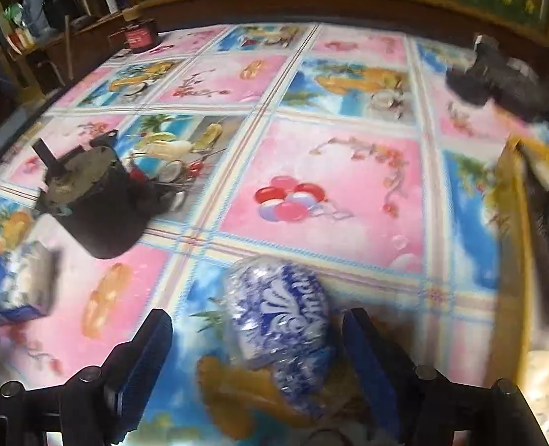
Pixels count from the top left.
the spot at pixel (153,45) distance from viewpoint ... 39.7 cm
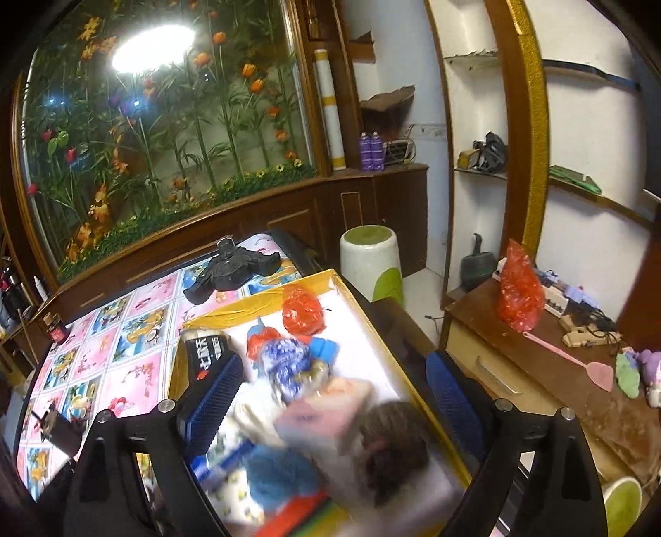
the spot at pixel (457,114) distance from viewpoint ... 92.6 cm
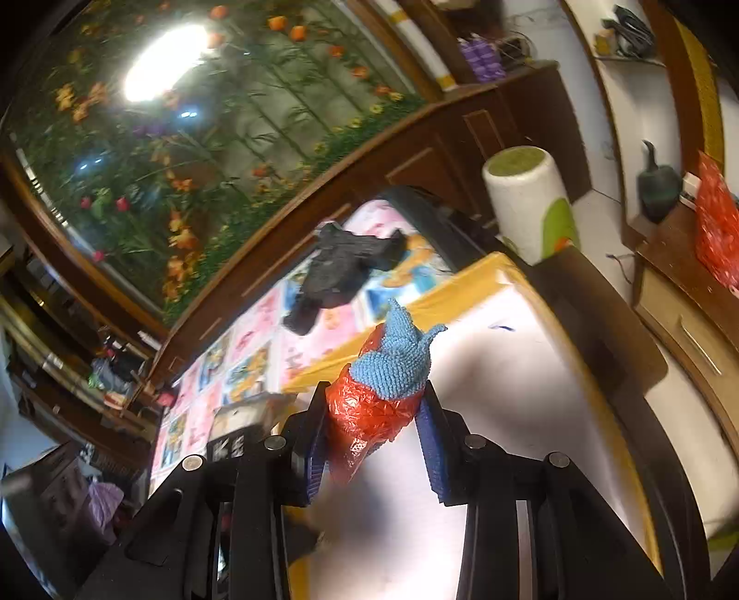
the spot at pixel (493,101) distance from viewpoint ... 90.9 cm
